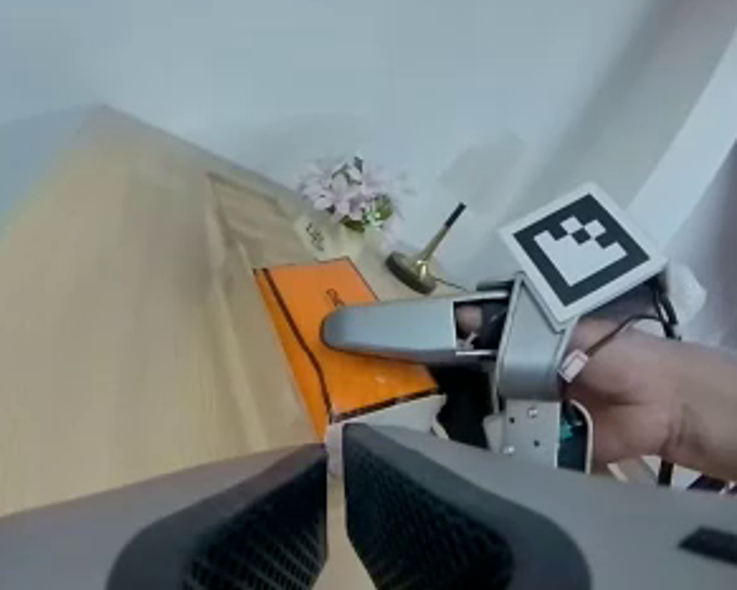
**Question:** Tell me the distance from the viewpoint to the spot at pixel <241, 18>.
[a] 33.8cm [b] 19.0cm [c] 60.2cm
**Answer:** [c] 60.2cm

**Question:** Determine whether the spot at pixel <94, 31> or the spot at pixel <690, 203> is closer to the camera.
[a] the spot at pixel <690, 203> [b] the spot at pixel <94, 31>
**Answer:** [b] the spot at pixel <94, 31>

**Question:** what depth is the spot at pixel <624, 368> at
[a] 17.4cm [b] 37.1cm [c] 25.4cm
**Answer:** [a] 17.4cm

**Question:** What is the distance between the camera and the spot at pixel <378, 229>?
[a] 132.8cm [b] 13.2cm [c] 28.5cm [d] 61.6cm
**Answer:** [d] 61.6cm

**Question:** For this image, is the spot at pixel <649, 79> less than 200cm away from the camera?
[a] No [b] Yes
**Answer:** [b] Yes

